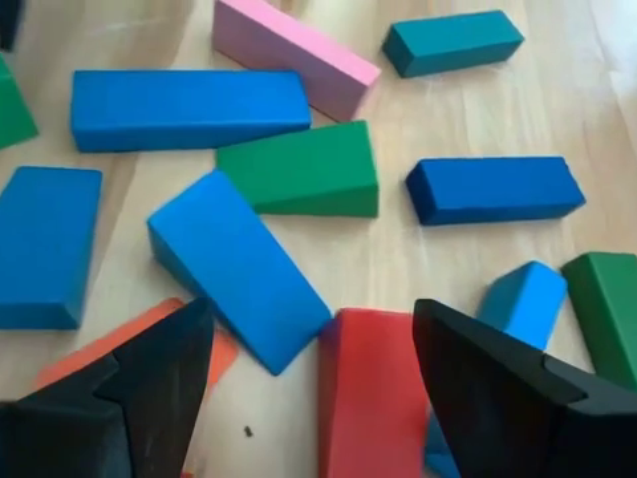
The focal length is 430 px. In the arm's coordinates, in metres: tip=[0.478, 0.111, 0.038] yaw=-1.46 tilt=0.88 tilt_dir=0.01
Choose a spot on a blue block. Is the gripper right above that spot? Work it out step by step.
Blue block: pixel (219, 251)
Spot straight below the gripper: (293, 349)
Offset right in the picture ≈ -0.025 m
Offset up in the picture ≈ 0.025 m
Picture right, in the arm's axes = (cos(yaw), sin(yaw)) = (cos(-1.46), sin(-1.46)) = (0.111, -0.994)
Picture up, in the arm's axes = (-sin(yaw), cos(yaw)) = (0.994, 0.111)
Move = offset right × picture right + offset up × picture up = -0.025 × (0.111, -0.994) + 0.025 × (0.994, 0.111) = (0.022, 0.028) m
Target = tip + move = (0.478, 0.111) + (0.022, 0.028) = (0.500, 0.139) m
Distance to move = √(0.022² + 0.028²) = 0.036 m
Lined up (within 0.02 m)? 0.036 ≥ 0.02, so no
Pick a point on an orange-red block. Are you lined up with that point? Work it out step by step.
Orange-red block: pixel (372, 396)
Spot straight below the gripper: (293, 349)
Offset right in the picture ≈ 0.020 m
Offset up in the picture ≈ -0.016 m
Picture right, in the arm's axes = (cos(yaw), sin(yaw)) = (cos(-1.46), sin(-1.46)) = (0.111, -0.994)
Picture up, in the arm's axes = (-sin(yaw), cos(yaw)) = (0.994, 0.111)
Move = offset right × picture right + offset up × picture up = 0.020 × (0.111, -0.994) + (-0.016) × (0.994, 0.111) = (-0.014, -0.022) m
Target = tip + move = (0.478, 0.111) + (-0.014, -0.022) = (0.464, 0.089) m
Distance to move = √((-0.014)² + (-0.022)²) = 0.026 m
Lined up (within 0.02 m)? 0.026 ≥ 0.02, so no
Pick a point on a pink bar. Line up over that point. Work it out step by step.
Pink bar: pixel (260, 37)
Spot straight below the gripper: (293, 349)
Offset right in the picture ≈ -0.015 m
Offset up in the picture ≈ 0.123 m
Picture right, in the arm's axes = (cos(yaw), sin(yaw)) = (cos(-1.46), sin(-1.46)) = (0.111, -0.994)
Picture up, in the arm's axes = (-sin(yaw), cos(yaw)) = (0.994, 0.111)
Move = offset right × picture right + offset up × picture up = -0.015 × (0.111, -0.994) + 0.123 × (0.994, 0.111) = (0.121, 0.029) m
Target = tip + move = (0.478, 0.111) + (0.121, 0.029) = (0.599, 0.140) m
Distance to move = √(0.121² + 0.029²) = 0.124 m
Lined up to begin with (within 0.02 m)? 0.124 ≥ 0.02, so no
